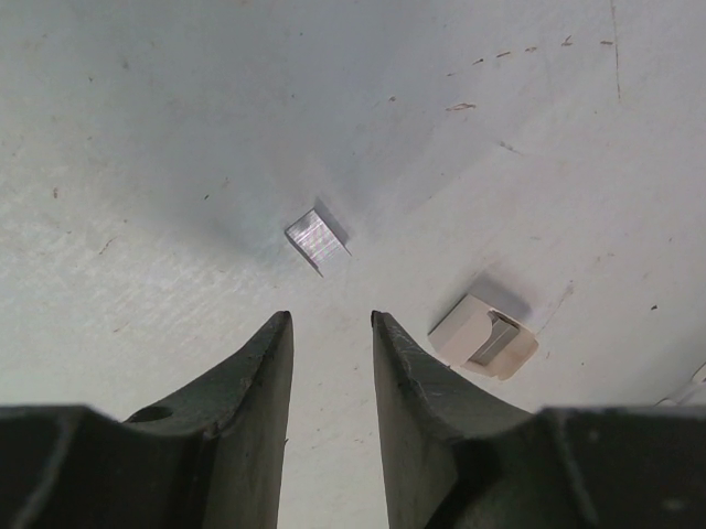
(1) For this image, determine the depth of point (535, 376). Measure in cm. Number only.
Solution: 31.3
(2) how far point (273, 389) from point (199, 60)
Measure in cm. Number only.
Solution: 7.9
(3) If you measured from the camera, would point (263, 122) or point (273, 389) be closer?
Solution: point (273, 389)
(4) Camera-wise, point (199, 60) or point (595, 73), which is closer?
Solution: point (199, 60)
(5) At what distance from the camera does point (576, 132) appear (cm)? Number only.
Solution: 18.9
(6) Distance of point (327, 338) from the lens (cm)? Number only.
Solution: 19.5
